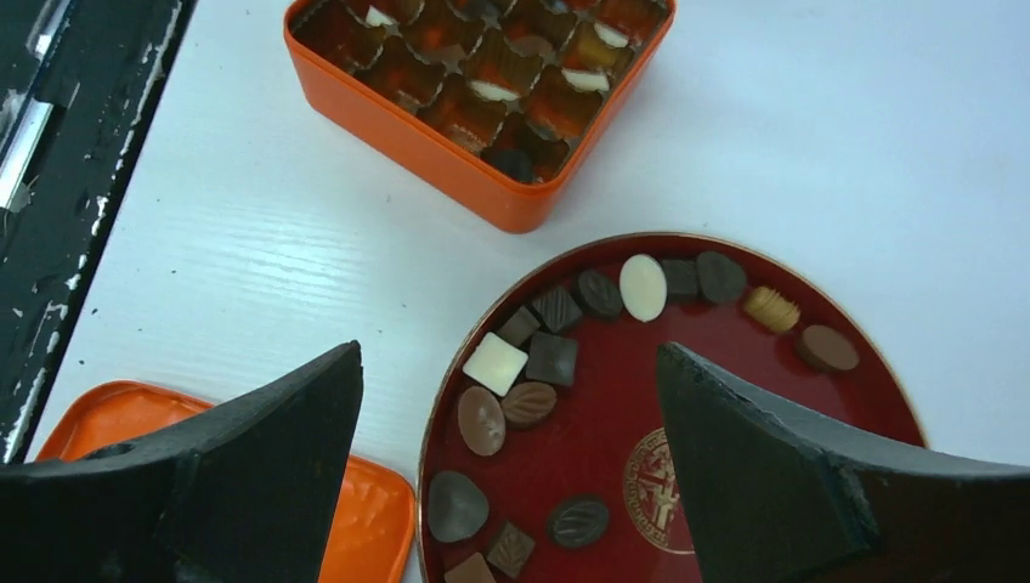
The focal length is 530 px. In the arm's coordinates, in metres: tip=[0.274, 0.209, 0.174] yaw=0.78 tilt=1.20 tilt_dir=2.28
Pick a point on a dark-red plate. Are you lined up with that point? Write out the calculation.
Dark-red plate: pixel (595, 452)
Spot straight below the gripper: (460, 401)
Error right in the picture ≈ 0.079 m
Error up in the picture ≈ -0.025 m
Picture right, in the arm's axes = (cos(yaw), sin(yaw)) = (cos(0.78), sin(0.78)) = (0.711, 0.703)
Picture up, in the arm's axes = (-sin(yaw), cos(yaw)) = (-0.703, 0.711)
Move = error right * picture right + error up * picture up = 0.079 * (0.711, 0.703) + (-0.025) * (-0.703, 0.711) = (0.074, 0.038) m
Goal = tip + move = (0.274, 0.209) + (0.074, 0.038) = (0.348, 0.247) m
Length of the move = sqrt(0.074^2 + 0.038^2) = 0.083 m
Lined up (within 0.02 m)? 0.083 >= 0.02, so no
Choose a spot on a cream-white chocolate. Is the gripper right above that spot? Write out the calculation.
Cream-white chocolate: pixel (494, 363)
Spot straight below the gripper: (460, 401)
Error right in the picture ≈ 0.018 m
Error up in the picture ≈ 0.021 m
Picture right, in the arm's axes = (cos(yaw), sin(yaw)) = (cos(0.78), sin(0.78)) = (0.711, 0.703)
Picture up, in the arm's axes = (-sin(yaw), cos(yaw)) = (-0.703, 0.711)
Move = error right * picture right + error up * picture up = 0.018 * (0.711, 0.703) + 0.021 * (-0.703, 0.711) = (-0.002, 0.028) m
Goal = tip + move = (0.274, 0.209) + (-0.002, 0.028) = (0.272, 0.237) m
Length of the move = sqrt((-0.002)^2 + 0.028^2) = 0.028 m
Lined up (within 0.02 m)? 0.028 >= 0.02, so no
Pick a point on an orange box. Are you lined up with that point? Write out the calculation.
Orange box: pixel (481, 85)
Spot straight below the gripper: (460, 401)
Error right in the picture ≈ 0.006 m
Error up in the picture ≈ 0.195 m
Picture right, in the arm's axes = (cos(yaw), sin(yaw)) = (cos(0.78), sin(0.78)) = (0.711, 0.703)
Picture up, in the arm's axes = (-sin(yaw), cos(yaw)) = (-0.703, 0.711)
Move = error right * picture right + error up * picture up = 0.006 * (0.711, 0.703) + 0.195 * (-0.703, 0.711) = (-0.133, 0.143) m
Goal = tip + move = (0.274, 0.209) + (-0.133, 0.143) = (0.141, 0.352) m
Length of the move = sqrt((-0.133)^2 + 0.143^2) = 0.195 m
Lined up (within 0.02 m)? 0.195 >= 0.02, so no
